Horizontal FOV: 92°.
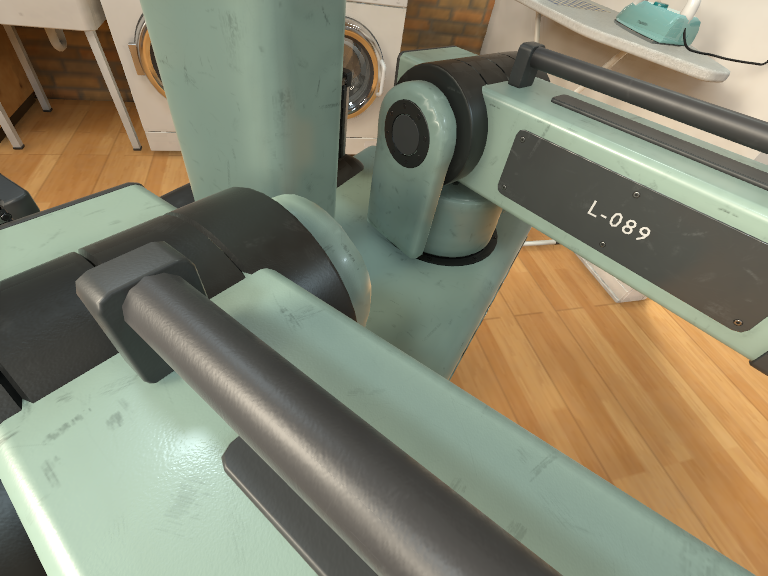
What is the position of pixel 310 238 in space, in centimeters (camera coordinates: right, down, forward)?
(-2.8, -1.9, 14.4)

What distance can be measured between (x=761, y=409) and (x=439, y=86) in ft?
5.852

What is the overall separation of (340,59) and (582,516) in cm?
26.6

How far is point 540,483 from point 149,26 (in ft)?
0.989

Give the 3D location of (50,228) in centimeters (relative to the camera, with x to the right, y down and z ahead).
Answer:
(-12.9, -2.3, 14.4)

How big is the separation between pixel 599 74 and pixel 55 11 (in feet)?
6.770

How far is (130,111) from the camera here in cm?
216.0

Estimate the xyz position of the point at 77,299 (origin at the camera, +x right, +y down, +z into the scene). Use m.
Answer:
(-0.086, 0.003, 0.105)

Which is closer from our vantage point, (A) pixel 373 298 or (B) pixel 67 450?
(B) pixel 67 450

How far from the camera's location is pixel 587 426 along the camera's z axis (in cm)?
120.2

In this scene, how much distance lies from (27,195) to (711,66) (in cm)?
143.9

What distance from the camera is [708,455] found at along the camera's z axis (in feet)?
3.909

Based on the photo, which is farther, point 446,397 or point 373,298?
point 373,298

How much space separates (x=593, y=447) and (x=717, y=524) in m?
0.355

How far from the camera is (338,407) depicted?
61 mm

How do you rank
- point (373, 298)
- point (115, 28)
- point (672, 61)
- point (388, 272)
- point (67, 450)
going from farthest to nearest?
point (115, 28)
point (672, 61)
point (388, 272)
point (373, 298)
point (67, 450)

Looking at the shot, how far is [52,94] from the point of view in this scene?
2.116m

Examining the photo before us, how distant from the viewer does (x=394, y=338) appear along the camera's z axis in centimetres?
33.3

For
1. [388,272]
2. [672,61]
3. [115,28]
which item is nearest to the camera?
[388,272]

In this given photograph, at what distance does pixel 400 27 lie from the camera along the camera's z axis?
68.08 inches

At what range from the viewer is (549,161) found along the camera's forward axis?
0.916 feet

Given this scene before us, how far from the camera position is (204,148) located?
0.873ft

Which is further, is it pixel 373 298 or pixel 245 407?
pixel 373 298
